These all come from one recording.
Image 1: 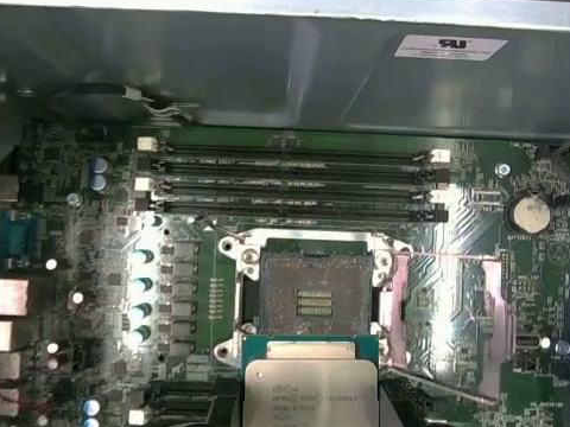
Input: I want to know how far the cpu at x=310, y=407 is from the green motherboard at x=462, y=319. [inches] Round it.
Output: about 5 inches
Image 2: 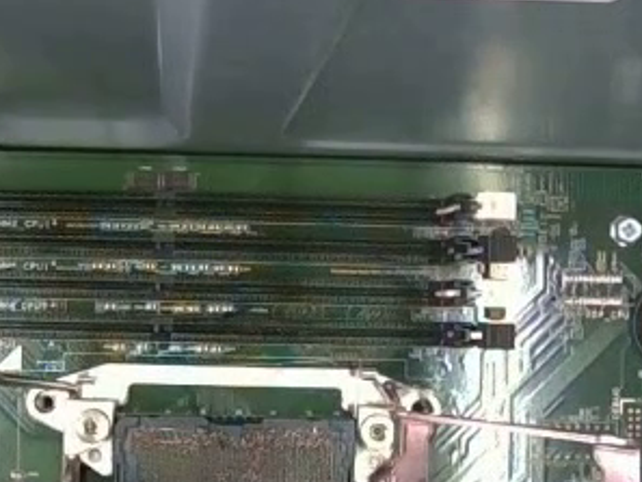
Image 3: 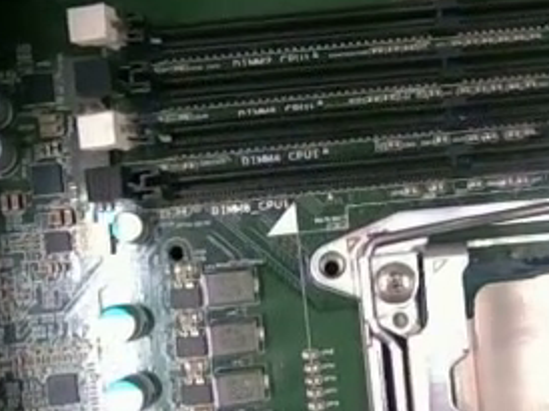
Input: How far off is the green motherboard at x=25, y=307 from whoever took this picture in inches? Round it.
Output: about 7 inches
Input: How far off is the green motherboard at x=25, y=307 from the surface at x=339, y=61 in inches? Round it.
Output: about 3 inches
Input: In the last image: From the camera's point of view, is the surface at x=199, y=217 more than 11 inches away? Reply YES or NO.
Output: NO
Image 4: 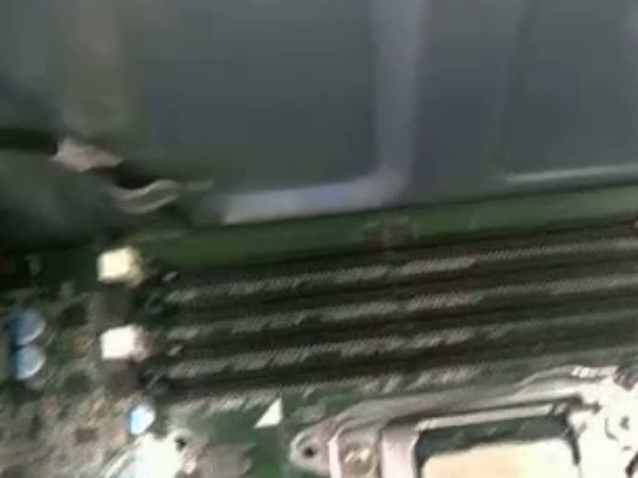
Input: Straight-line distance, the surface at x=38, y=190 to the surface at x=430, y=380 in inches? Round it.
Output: about 4 inches
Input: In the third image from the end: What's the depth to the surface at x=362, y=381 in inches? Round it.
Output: about 9 inches
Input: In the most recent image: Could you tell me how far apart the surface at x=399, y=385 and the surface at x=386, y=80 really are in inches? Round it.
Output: about 3 inches
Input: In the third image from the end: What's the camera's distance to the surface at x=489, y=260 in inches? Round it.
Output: about 8 inches
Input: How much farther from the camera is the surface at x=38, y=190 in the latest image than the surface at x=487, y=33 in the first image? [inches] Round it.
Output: 3 inches
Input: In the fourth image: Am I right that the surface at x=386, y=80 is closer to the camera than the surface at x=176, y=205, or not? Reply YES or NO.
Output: YES
